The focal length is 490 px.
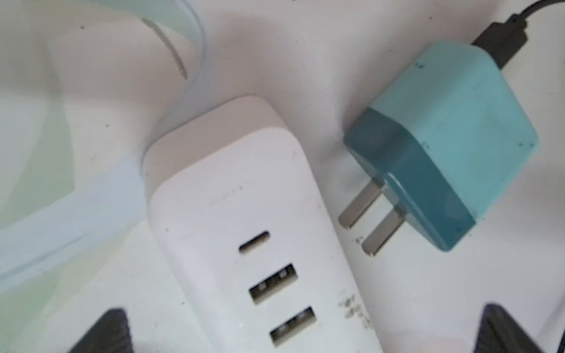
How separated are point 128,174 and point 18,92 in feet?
0.11

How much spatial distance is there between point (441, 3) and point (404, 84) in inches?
1.15

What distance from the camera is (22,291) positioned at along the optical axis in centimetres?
14.3

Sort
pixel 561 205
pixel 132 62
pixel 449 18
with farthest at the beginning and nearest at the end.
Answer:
pixel 561 205 → pixel 449 18 → pixel 132 62

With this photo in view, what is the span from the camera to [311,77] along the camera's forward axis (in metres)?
0.14

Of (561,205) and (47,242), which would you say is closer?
(47,242)

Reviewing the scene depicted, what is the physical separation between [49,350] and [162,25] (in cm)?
9.0

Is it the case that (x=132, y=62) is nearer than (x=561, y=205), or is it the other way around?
(x=132, y=62)

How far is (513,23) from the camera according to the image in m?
0.15

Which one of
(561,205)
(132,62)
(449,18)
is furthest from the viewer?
(561,205)

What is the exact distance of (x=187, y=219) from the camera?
122 millimetres

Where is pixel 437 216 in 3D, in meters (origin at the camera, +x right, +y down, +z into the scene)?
(0.045, 0.010, 0.144)

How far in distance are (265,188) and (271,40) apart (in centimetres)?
4.0

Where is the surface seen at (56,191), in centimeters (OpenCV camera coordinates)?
(-5.9, 0.2, 13.6)

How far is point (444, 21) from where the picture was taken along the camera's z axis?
15.1 cm

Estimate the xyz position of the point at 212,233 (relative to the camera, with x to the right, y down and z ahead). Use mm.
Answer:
(-17, 12, 125)

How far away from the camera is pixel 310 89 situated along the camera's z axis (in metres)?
0.15

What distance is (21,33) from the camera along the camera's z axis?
119mm

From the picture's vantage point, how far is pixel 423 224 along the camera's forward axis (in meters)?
0.15

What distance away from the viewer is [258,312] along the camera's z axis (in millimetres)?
137

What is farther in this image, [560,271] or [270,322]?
[560,271]

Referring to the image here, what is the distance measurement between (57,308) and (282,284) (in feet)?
0.20

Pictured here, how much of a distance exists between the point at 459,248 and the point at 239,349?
0.09 m
